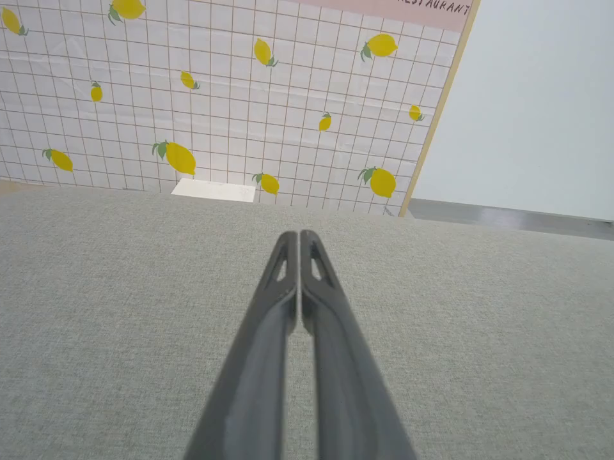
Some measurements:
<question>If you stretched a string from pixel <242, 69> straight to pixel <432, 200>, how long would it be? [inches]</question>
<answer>33.3 in.</answer>
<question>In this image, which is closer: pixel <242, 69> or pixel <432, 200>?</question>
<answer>Pixel <242, 69>.</answer>
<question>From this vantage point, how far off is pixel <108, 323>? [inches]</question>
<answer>8.6 in.</answer>
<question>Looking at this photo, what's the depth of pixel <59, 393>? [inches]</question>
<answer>6.9 in.</answer>
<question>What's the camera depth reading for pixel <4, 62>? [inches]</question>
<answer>26.9 in.</answer>
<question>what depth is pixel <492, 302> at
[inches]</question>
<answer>12.2 in.</answer>
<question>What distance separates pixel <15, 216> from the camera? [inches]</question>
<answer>12.6 in.</answer>
